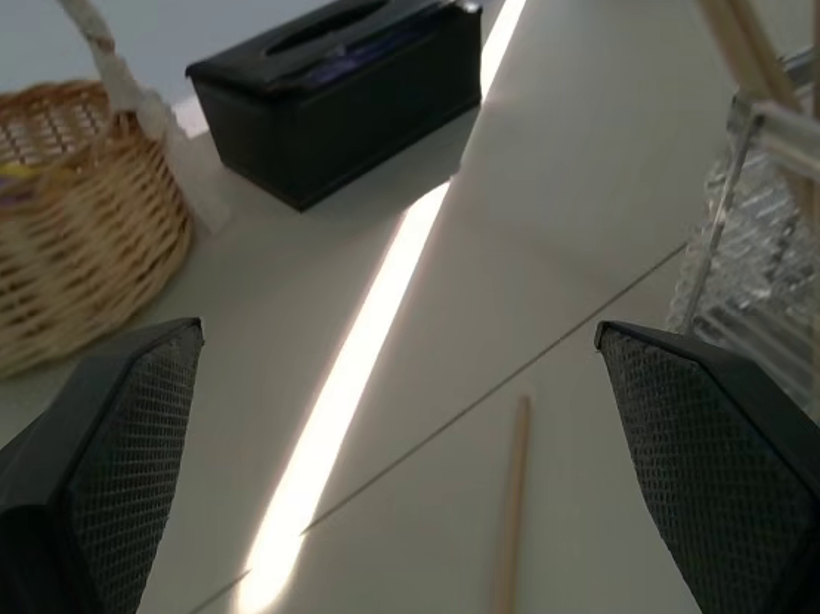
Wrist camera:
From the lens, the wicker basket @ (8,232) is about 307 mm away.
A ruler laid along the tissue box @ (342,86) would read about 230 mm.
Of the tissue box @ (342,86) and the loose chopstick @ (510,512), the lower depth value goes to the loose chopstick.
